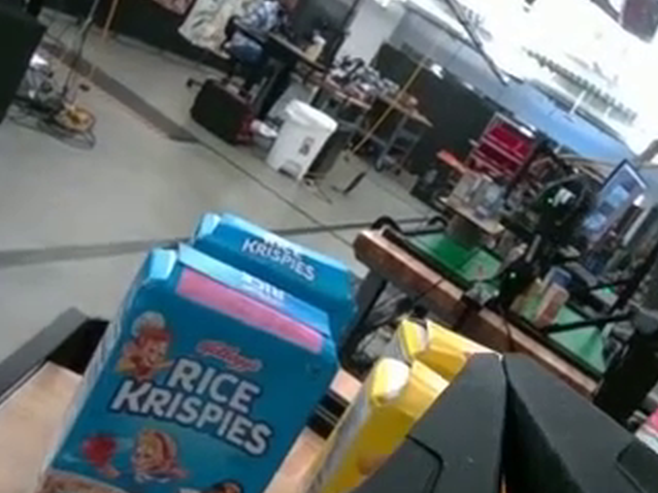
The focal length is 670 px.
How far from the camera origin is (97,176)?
12.134 ft

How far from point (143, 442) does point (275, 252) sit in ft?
0.322

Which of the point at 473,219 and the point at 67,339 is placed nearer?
the point at 67,339

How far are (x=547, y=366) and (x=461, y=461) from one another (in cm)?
160.3

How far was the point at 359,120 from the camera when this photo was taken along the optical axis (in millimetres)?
5674

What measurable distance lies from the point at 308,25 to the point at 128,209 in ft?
9.336

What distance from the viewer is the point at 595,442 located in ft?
0.224

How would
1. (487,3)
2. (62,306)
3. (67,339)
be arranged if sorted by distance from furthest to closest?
(487,3), (62,306), (67,339)

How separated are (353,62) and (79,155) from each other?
254.8 centimetres

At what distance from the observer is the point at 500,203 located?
2.141 meters

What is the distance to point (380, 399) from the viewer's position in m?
0.246

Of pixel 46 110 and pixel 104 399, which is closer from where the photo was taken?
pixel 104 399

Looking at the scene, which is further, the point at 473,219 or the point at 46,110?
the point at 46,110

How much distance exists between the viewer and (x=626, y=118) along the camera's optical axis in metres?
4.663

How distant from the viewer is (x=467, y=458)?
0.067 metres

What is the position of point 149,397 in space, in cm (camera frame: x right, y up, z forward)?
(-6.1, -5.3, 24.6)

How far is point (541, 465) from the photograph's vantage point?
7.4 centimetres

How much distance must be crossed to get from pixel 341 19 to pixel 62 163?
2.840 metres

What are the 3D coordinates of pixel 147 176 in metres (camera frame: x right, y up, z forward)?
(-1.022, 0.401, 4.105)

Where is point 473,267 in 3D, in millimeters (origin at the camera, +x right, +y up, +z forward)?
(438, -62, 1984)

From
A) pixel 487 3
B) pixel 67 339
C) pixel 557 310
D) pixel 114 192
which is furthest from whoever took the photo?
pixel 487 3

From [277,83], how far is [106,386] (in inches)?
224.35

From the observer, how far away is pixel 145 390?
24.5 centimetres
